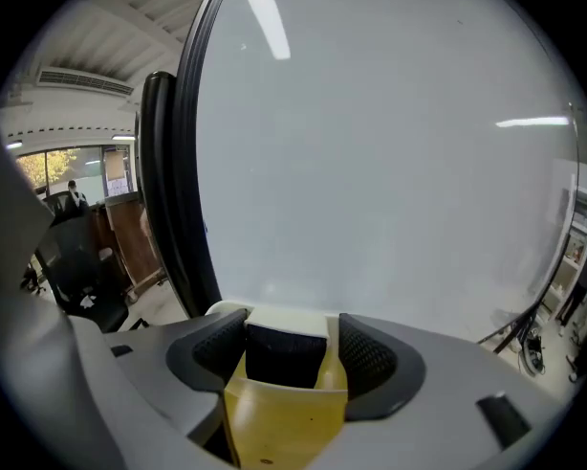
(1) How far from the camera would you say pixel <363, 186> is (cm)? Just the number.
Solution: 7.7
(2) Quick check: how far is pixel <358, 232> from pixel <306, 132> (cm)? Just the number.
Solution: 6.7
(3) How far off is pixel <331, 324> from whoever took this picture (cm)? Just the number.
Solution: 9.7
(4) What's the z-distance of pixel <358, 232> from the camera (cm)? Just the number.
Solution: 8.6
